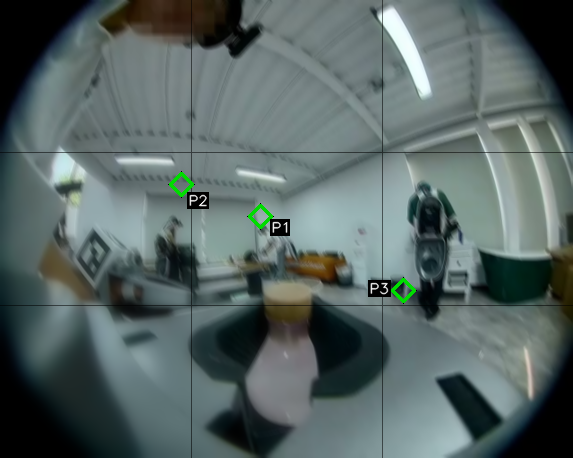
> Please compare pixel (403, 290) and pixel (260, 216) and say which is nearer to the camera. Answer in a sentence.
It's pixel (403, 290).
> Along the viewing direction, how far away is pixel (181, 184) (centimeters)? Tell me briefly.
Depth: 333 centimetres.
